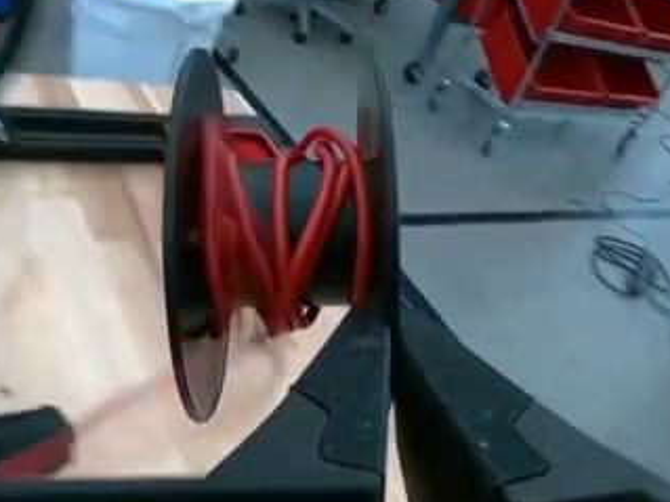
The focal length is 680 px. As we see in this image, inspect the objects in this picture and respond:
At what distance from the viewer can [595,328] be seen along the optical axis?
2.262 metres

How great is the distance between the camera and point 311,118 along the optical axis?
110.78 inches

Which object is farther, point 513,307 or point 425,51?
point 425,51

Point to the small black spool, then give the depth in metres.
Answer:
(194, 261), 0.125 metres

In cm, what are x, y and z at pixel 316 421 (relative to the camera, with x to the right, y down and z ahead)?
(-0.2, 1.7, 6.8)

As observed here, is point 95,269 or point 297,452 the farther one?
point 95,269

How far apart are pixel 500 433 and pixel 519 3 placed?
3312 millimetres

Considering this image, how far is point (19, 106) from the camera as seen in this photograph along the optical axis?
0.673m

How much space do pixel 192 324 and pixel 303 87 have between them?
303.1 centimetres

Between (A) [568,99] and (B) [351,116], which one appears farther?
(A) [568,99]

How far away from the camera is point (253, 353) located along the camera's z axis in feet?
1.758

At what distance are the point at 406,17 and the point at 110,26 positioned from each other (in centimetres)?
306.3

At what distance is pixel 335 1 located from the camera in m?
4.221

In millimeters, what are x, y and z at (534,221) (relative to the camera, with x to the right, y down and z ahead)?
(800, -120, 2738)

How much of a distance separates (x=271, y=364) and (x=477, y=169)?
2.574 m

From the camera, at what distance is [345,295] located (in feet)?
0.429

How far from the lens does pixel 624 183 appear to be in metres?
3.439

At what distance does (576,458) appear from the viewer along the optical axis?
0.202ft
